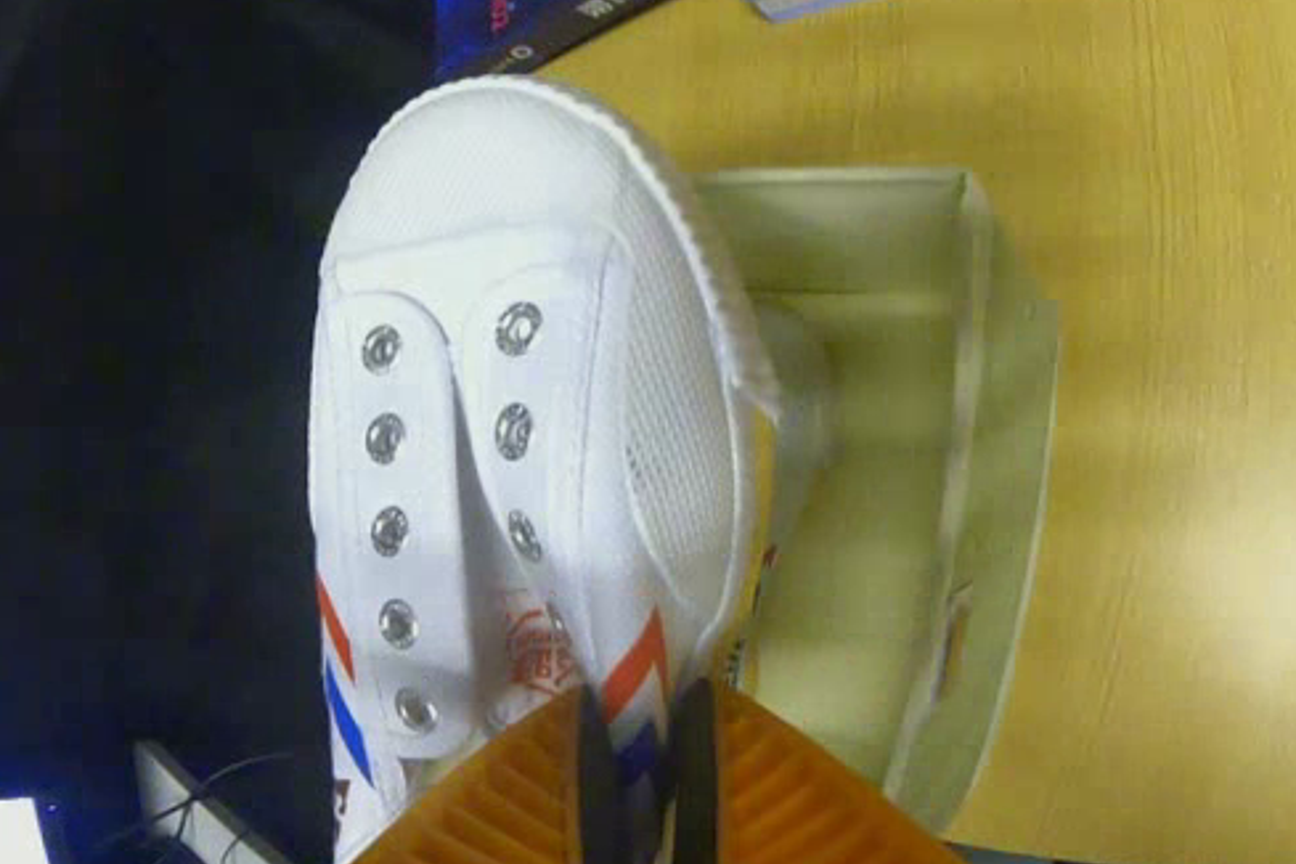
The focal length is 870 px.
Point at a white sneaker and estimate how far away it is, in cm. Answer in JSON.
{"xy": [544, 377], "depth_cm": 12.7}
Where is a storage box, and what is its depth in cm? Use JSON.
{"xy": [886, 629], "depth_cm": 36.6}
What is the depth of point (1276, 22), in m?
0.293
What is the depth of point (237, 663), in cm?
85.3
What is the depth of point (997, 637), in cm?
29.9
